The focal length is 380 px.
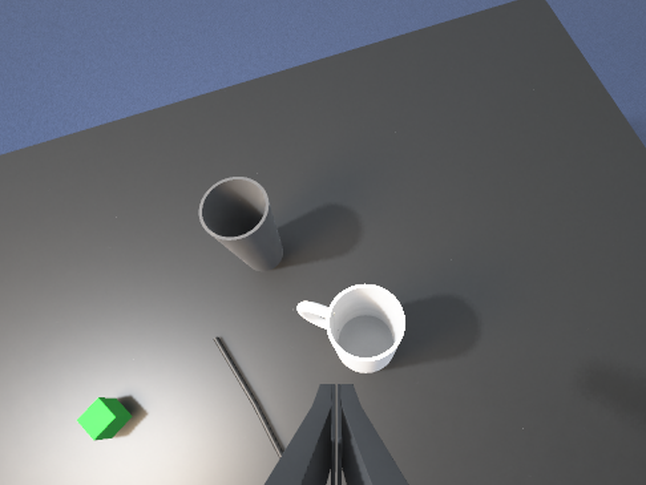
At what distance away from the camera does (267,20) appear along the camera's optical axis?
164.8 centimetres

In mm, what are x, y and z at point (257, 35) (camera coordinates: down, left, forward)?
(-798, 255, 1621)

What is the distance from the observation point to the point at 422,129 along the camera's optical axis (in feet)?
1.666

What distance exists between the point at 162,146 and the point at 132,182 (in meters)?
0.064

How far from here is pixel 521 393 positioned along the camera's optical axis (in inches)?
14.27

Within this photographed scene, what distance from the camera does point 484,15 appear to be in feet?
1.891

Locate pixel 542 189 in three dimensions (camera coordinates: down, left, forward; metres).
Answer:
(-0.060, -0.262, 0.454)

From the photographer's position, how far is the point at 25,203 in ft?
1.731

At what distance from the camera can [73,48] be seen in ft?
5.583

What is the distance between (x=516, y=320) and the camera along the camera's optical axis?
15.49 inches

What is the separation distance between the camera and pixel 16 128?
1.557 m

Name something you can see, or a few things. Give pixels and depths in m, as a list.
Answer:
- mug (360, 326): 0.406 m
- block (104, 419): 0.370 m
- cup (238, 217): 0.420 m

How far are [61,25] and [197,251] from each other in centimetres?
183.8
